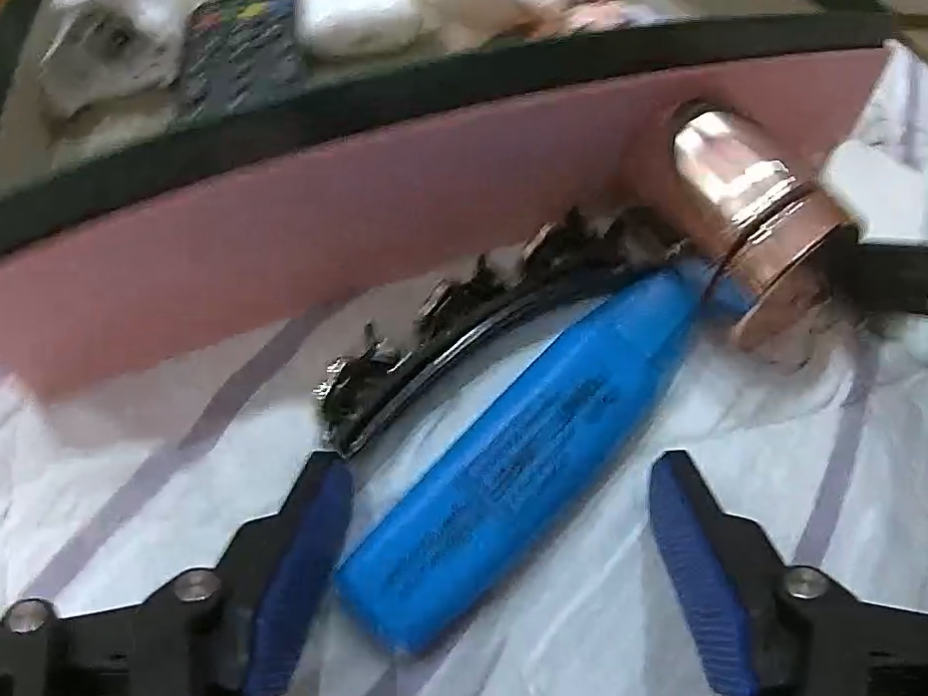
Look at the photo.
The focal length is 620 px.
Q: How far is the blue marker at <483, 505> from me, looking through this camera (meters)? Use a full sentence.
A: From the viewpoint of this photo, the blue marker at <483, 505> is 0.107 meters away.
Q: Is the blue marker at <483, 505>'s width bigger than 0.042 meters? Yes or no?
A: No
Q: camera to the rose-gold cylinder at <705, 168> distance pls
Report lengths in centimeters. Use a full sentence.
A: Along the camera's viewing axis, the rose-gold cylinder at <705, 168> is 13.5 centimeters out.
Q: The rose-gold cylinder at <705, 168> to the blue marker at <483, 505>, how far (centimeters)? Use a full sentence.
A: The straight-line distance between the rose-gold cylinder at <705, 168> and the blue marker at <483, 505> is 8.9 centimeters.
